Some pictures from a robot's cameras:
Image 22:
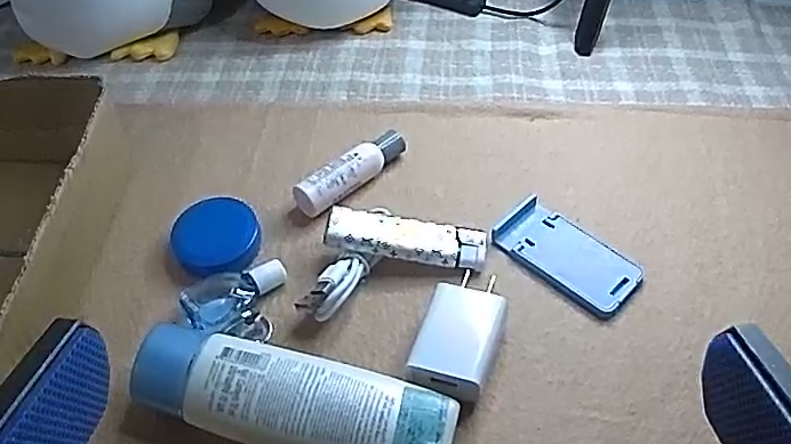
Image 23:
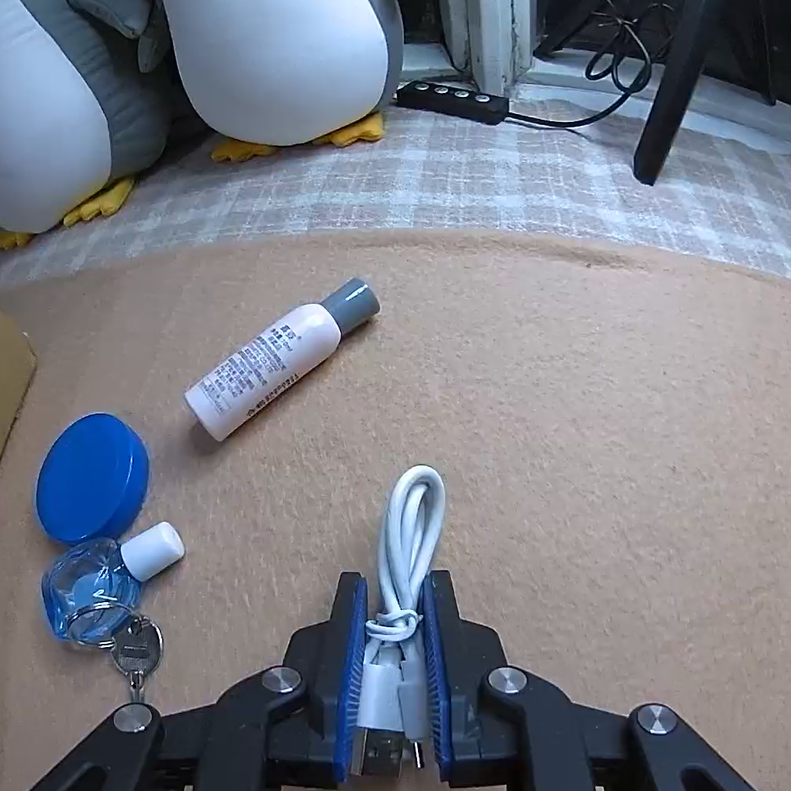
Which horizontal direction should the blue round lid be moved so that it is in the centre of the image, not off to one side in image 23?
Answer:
right
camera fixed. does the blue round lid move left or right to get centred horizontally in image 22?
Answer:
right
